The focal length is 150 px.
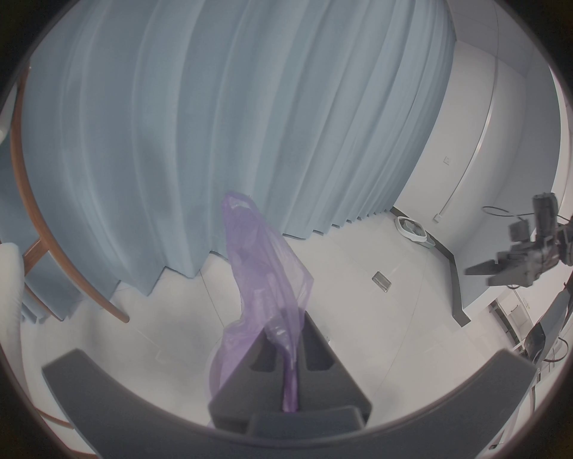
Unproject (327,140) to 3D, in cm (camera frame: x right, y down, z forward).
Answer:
(16.0, -34.6, 54.2)

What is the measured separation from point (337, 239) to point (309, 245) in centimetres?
25.4

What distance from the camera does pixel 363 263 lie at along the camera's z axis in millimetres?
876

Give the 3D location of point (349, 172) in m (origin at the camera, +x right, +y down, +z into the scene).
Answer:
(0.320, -0.291, 0.734)

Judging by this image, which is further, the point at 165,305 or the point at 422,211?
the point at 422,211

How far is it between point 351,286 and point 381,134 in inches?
32.49

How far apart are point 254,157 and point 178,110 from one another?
0.651ft

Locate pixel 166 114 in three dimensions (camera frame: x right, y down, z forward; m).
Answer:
(-0.206, -0.197, 0.183)

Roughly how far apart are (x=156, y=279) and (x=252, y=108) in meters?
0.613

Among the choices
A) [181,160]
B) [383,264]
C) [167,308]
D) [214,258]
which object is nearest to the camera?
[181,160]

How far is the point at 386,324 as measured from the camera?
57.7 centimetres

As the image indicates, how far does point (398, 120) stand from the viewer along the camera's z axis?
2.215ft

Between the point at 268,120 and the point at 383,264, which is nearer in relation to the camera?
the point at 268,120

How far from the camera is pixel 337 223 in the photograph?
106.9 cm

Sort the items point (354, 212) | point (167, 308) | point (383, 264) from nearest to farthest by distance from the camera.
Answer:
point (167, 308) < point (383, 264) < point (354, 212)

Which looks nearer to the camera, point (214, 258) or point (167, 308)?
point (167, 308)

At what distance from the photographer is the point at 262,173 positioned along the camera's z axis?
0.486 metres

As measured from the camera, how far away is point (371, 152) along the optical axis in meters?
0.733

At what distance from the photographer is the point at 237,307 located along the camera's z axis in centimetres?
50.2

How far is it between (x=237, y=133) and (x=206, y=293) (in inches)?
20.83

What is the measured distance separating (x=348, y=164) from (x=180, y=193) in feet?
2.325

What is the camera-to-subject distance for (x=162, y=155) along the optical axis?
233 mm

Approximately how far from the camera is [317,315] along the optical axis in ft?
1.832
